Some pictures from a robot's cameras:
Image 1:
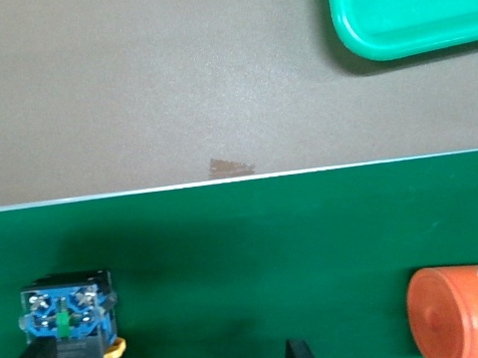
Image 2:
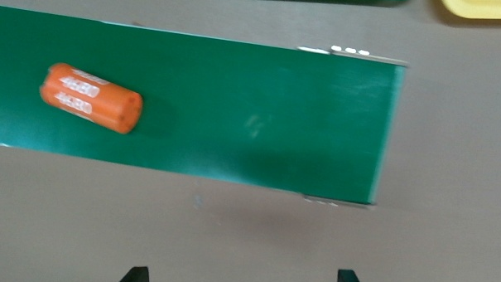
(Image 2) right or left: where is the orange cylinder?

Left.

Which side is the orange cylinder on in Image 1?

Right.

